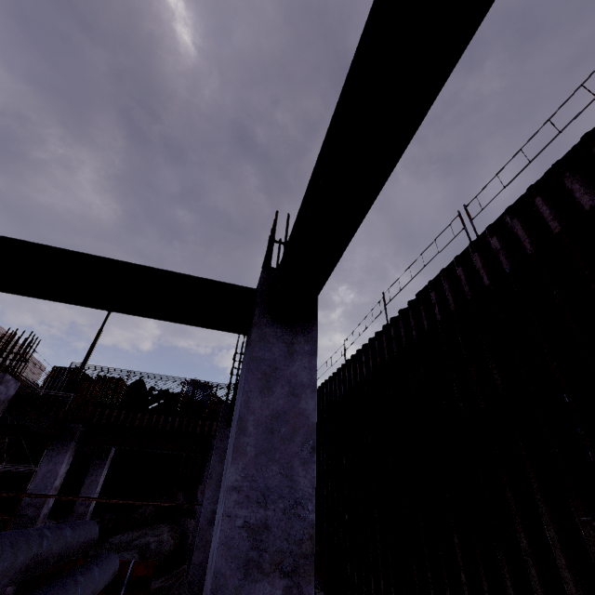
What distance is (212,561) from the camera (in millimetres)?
1867

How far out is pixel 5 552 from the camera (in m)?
3.81

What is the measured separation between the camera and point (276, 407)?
90.3 inches

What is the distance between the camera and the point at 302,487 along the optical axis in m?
2.04

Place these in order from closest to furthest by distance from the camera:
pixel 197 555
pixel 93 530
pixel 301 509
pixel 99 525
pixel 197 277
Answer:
pixel 301 509 → pixel 197 277 → pixel 197 555 → pixel 93 530 → pixel 99 525

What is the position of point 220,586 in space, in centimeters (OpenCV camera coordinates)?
(-43, 162, 167)

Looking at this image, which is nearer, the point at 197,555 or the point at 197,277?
the point at 197,277

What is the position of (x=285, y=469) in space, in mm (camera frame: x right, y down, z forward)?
(-81, 1198, 2078)

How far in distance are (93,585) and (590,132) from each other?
12.0m

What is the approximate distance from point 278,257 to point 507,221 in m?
5.13

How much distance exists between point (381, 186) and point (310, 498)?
204 cm

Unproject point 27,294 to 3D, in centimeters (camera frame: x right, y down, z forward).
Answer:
(-241, -3, 266)

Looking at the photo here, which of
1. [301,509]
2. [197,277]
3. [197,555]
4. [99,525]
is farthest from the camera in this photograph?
[99,525]

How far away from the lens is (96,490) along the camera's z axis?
42.7ft

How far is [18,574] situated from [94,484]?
11154 mm

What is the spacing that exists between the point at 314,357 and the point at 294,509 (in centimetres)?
110

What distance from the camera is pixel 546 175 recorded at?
26.3 feet

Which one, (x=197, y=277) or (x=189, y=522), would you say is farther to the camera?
(x=189, y=522)

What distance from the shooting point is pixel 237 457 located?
2.04 metres

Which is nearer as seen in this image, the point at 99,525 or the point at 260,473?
the point at 260,473

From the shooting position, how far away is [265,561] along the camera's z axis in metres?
1.78

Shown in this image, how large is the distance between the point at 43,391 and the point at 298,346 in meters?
22.3

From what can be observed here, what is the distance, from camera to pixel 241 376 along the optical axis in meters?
2.73
